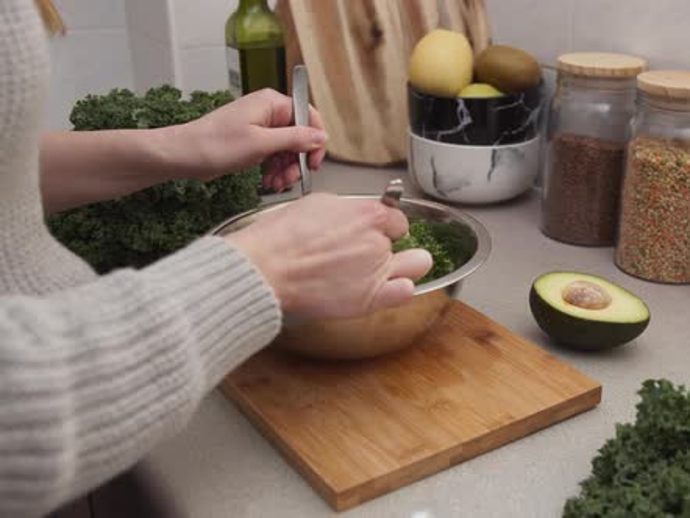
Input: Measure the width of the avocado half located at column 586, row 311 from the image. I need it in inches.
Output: My estimate is 2.2 inches.
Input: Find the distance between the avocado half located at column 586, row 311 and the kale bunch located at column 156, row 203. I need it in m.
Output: Best guess: 0.366 metres.
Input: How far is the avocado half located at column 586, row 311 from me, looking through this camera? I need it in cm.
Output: Looks like 105.7 centimetres.
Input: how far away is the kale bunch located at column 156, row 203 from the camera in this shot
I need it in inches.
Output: Somewhere near 45.0 inches.
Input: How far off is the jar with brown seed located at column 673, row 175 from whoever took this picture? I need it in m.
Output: I'd say 1.159 metres.
